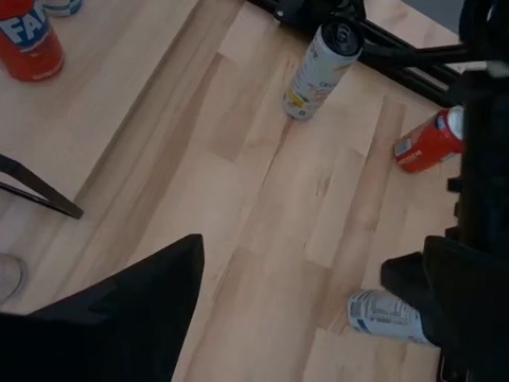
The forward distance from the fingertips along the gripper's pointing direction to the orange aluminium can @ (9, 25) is 23.7 centimetres.
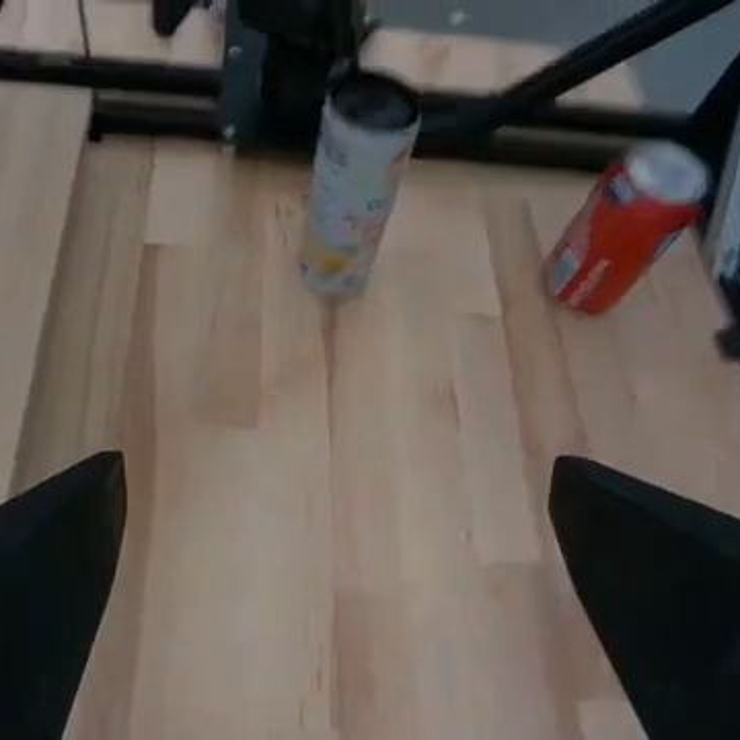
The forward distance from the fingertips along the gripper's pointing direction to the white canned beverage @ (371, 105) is 31.5 centimetres.
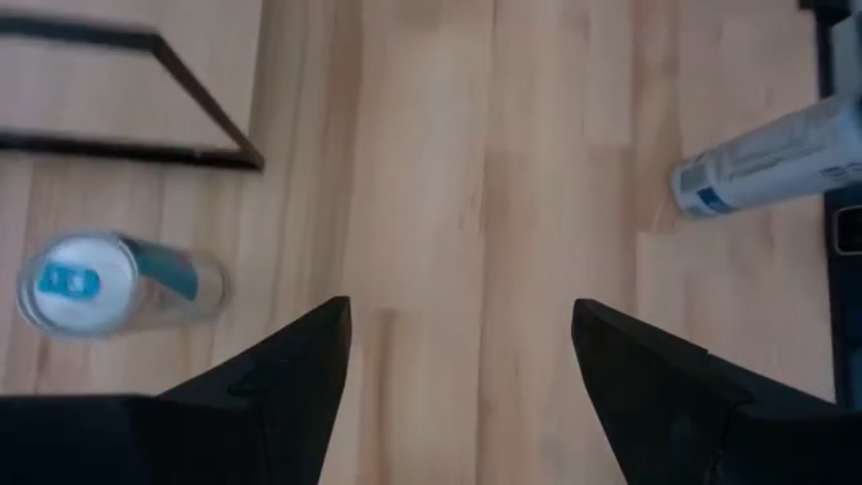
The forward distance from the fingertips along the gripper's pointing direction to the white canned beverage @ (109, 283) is 8.3 centimetres.
